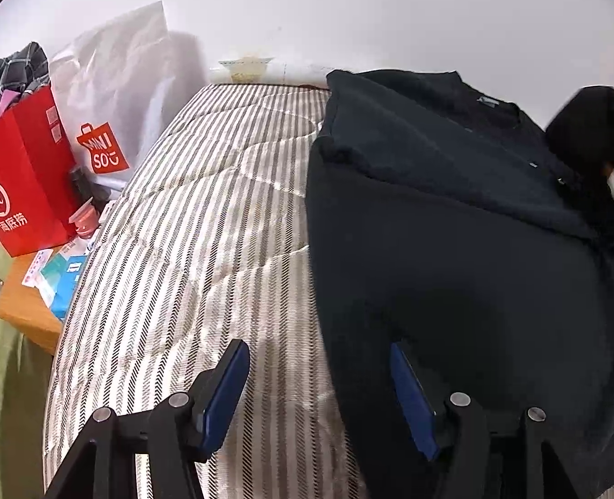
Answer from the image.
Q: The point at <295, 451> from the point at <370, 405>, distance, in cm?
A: ~4.4 centimeters
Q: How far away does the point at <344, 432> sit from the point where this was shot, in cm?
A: ~11.8 centimeters
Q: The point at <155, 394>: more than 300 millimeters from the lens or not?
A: no
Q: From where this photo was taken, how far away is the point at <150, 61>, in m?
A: ~0.318 meters
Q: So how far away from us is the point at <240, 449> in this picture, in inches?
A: ~4.2 inches
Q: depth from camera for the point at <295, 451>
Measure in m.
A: ~0.109 meters
